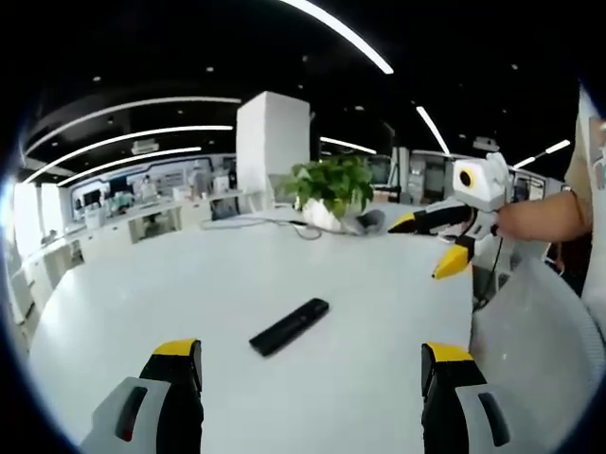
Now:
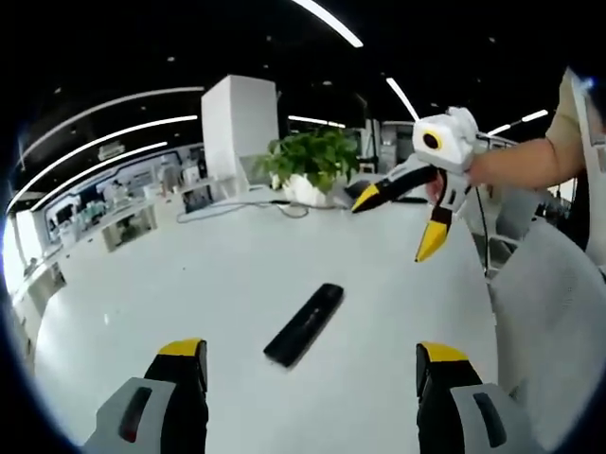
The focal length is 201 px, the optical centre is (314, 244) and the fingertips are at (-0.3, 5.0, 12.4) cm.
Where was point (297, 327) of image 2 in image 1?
[280, 329]
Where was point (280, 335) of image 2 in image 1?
[266, 331]
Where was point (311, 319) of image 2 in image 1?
[296, 324]
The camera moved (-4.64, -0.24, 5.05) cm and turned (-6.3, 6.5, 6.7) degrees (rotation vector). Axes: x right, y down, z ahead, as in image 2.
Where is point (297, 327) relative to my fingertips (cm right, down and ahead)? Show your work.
In image 1: (280, 329)
Lens distortion: small
With the camera's turn undone = (280, 329) rotated by (6.3, -6.5, -6.7) degrees = (267, 310)
Disparity in x = 267 − 297 = -30 px
Pixels from centre = 267 − 314 = -47 px
Depth = (focal length × move right − pixels from centre × move ahead) ÷ disparity = (201 × (-4.64) − (-47) × 5.05) ÷ (-30) = (-932.64 − (-237.35)) ÷ (-30) = -695.29 ÷ (-30) = 23.2 cm
Right of the camera ≈ -2.1 cm
Down from the camera ≈ 10.3 cm
Offset = (right, down, depth) − fingertips = (-2.1, 10.3, 23.2) − (-0.3, 5.0, 12.4) = (-1.8, 5.3, 10.8) cm
Would closing now pinch that exact spot? no
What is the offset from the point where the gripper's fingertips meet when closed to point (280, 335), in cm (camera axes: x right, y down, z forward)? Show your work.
In image 1: (266, 331)
Lens distortion: small
With the camera's turn undone = (266, 331) rotated by (6.3, -6.5, -6.7) degrees = (253, 314)
Disparity in x = 253 − 280 = -27 px
Pixels from centre = 253 − 314 = -61 px
Depth = (focal length × move right − pixels from centre × move ahead) ÷ disparity = (201 × (-4.64) − (-61) × 5.05) ÷ (-27) = (-932.64 − (-308.05)) ÷ (-27) = -624.59 ÷ (-27) = 23.1 cm
Right of the camera ≈ -4.2 cm
Down from the camera ≈ 11.4 cm
Offset = (right, down, depth) − fingertips = (-4.2, 11.4, 23.1) − (-0.3, 5.0, 12.4) = (-3.9, 6.4, 10.7) cm
Would closing now pinch that exact spot? no
